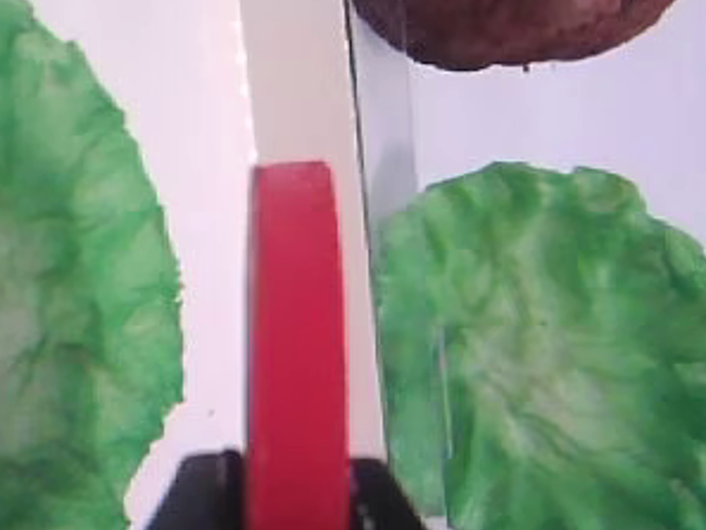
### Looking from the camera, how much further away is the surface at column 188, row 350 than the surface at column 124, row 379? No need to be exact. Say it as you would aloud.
Forty-nine millimetres

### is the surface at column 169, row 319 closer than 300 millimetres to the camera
Yes

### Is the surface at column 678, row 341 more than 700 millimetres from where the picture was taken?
No

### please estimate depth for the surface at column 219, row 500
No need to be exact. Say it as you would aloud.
One hundred four millimetres

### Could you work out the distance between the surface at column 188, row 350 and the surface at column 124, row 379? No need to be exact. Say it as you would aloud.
Fifty millimetres

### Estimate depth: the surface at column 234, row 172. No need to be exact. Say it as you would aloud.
Two hundred seventy-one millimetres

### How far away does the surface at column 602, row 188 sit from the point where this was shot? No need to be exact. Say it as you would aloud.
Three hundred two millimetres

